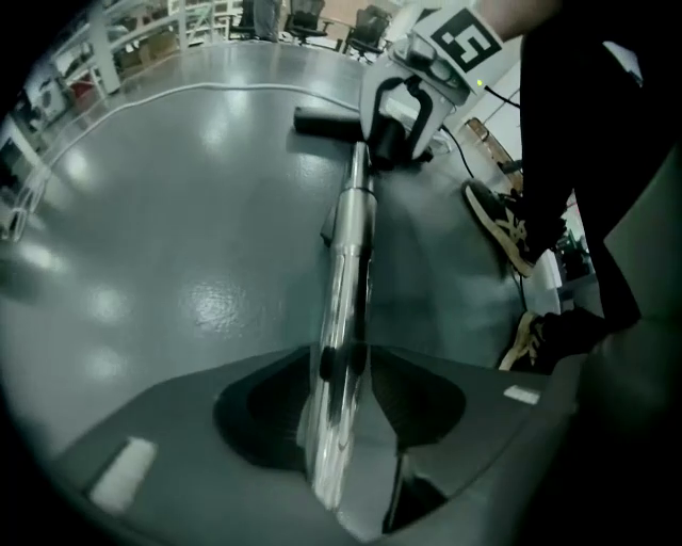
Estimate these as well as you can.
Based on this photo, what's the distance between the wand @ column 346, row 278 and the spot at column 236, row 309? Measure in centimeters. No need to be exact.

9 centimetres

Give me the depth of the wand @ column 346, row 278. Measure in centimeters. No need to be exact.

11 centimetres

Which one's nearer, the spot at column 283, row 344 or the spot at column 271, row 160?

the spot at column 283, row 344

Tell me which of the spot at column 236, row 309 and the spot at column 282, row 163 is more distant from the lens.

the spot at column 282, row 163

